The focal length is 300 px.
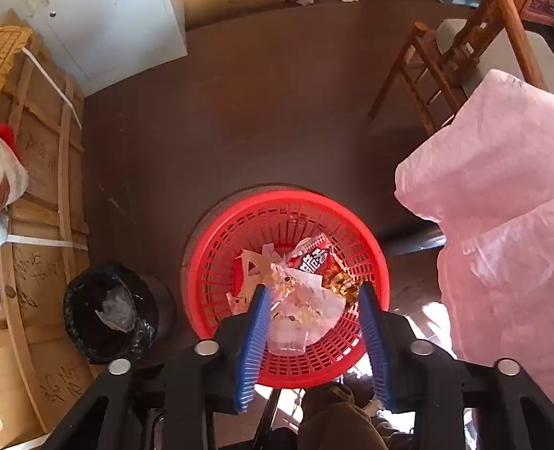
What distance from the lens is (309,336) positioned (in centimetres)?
33.0

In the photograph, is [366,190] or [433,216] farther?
[366,190]

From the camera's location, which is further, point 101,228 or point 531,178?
point 101,228

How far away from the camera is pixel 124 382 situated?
0.061 meters

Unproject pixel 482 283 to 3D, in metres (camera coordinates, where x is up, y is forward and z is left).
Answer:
(-0.068, 0.263, -0.224)

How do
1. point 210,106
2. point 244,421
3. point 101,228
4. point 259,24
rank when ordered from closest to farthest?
point 244,421, point 101,228, point 210,106, point 259,24

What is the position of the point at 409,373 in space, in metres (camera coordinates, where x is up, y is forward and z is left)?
(-0.039, 0.064, -0.033)

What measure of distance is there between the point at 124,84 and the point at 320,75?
78.4 centimetres

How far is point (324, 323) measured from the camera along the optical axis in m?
0.322

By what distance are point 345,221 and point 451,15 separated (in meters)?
1.754

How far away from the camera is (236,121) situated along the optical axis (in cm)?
95.1

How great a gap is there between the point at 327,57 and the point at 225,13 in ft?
2.061

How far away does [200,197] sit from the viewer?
891 millimetres

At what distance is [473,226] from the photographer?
27.2 cm

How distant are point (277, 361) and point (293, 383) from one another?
51 millimetres

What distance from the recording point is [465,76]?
18.16 inches

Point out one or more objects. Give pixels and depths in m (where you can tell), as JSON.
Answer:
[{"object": "black-lined bin", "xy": [110, 310], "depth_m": 0.697}, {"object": "dark floor", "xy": [242, 111], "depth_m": 0.959}, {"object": "white cabinet", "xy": [89, 1]}, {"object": "crumpled clear plastic wrapper", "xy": [302, 309]}, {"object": "large pink sack", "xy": [530, 222], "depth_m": 0.169}, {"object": "red snack packet", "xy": [314, 258], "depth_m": 0.337}]

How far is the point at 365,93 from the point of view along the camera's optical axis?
98.7 centimetres
